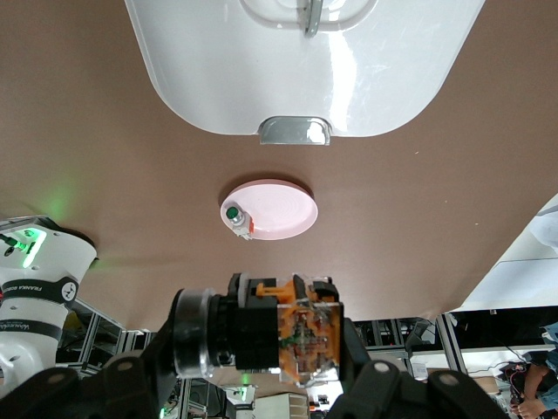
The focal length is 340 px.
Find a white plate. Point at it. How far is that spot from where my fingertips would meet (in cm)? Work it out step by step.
Where the fingertips would meet: pixel (260, 341), depth: about 16.4 cm
White plate: pixel (282, 209), depth: about 64.0 cm
Ahead = object depth - fingertip depth = 64.0 - 16.4 = 47.6 cm
Right of the fingertips: about 1.1 cm
Down from the fingertips: about -7.0 cm
Distance = sqrt(ahead^2 + right^2 + down^2) = sqrt(47.6^2 + 1.1^2 + (-7.0)^2) = 48.1 cm
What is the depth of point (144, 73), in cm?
42.1
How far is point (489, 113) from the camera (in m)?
0.484
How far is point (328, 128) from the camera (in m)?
0.300
